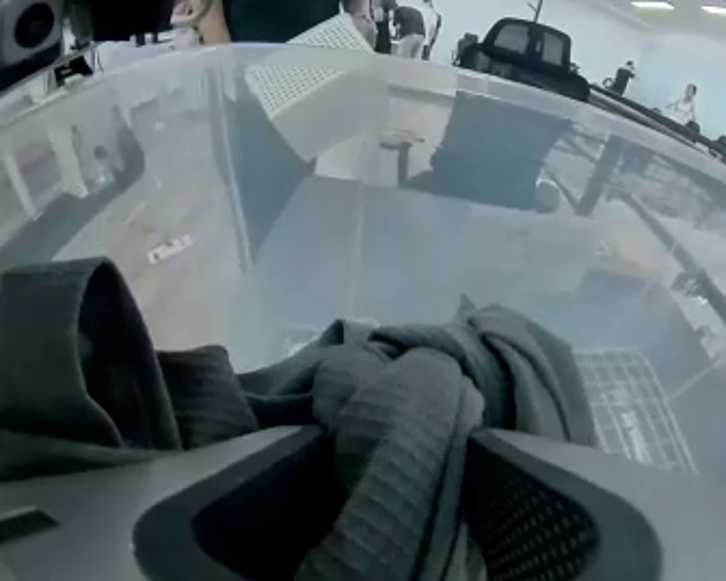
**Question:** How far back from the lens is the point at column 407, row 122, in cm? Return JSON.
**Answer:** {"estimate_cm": 25.1}

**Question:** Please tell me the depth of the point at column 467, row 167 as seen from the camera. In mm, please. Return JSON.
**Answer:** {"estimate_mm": 268}

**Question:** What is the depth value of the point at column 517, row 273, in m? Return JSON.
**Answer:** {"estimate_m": 0.333}

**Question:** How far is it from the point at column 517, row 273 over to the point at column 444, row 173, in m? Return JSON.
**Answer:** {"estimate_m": 0.143}

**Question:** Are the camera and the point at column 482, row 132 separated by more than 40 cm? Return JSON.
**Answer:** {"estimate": false}

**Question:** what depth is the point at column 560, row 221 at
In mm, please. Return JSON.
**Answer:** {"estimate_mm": 289}

